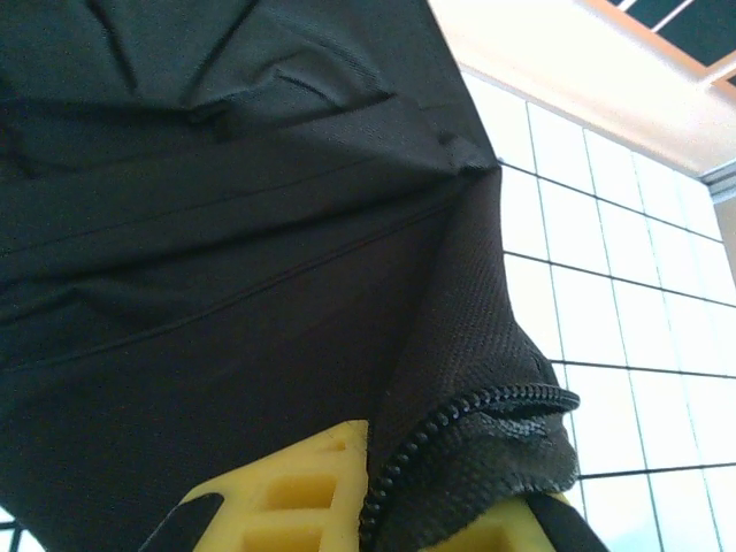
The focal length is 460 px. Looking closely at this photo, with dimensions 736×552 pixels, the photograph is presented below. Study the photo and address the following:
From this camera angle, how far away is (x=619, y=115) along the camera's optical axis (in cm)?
59.7

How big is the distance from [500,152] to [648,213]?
260 millimetres

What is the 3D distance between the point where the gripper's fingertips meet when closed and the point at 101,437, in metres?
0.132

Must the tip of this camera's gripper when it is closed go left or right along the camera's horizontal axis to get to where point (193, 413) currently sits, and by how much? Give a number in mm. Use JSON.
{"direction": "left", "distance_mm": 72}

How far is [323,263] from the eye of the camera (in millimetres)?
233

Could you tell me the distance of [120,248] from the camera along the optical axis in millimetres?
196

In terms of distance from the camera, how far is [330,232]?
0.242 metres

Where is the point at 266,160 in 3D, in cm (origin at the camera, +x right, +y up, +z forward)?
(-5.1, 6.1, 23.3)

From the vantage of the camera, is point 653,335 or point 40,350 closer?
point 40,350

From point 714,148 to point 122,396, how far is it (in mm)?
830

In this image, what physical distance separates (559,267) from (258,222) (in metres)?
0.349

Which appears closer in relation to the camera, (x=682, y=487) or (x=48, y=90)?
(x=48, y=90)

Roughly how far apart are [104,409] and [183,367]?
33 millimetres

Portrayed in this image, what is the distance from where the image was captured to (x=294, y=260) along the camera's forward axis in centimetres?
22.9

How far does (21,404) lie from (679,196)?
0.769 meters

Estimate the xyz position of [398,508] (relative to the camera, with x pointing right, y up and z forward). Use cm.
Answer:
(0.4, -3.1, 6.1)

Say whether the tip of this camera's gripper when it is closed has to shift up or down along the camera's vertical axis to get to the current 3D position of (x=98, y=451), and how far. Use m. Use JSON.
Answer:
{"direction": "down", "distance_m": 0.031}

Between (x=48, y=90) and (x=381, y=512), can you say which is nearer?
(x=381, y=512)

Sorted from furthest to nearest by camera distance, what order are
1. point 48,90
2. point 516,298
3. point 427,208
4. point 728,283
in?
1. point 728,283
2. point 516,298
3. point 427,208
4. point 48,90

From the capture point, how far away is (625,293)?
0.509 meters

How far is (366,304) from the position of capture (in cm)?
22.9

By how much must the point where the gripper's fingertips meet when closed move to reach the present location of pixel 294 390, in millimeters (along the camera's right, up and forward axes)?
(-32, -15, 105)

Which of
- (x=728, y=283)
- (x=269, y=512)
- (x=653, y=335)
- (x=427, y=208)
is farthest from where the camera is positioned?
(x=728, y=283)

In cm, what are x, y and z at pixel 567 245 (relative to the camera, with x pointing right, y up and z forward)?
(21.5, 3.5, 48.2)

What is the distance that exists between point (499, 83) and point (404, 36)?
25.5 centimetres

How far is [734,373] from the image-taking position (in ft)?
1.899

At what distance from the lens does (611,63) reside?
0.514m
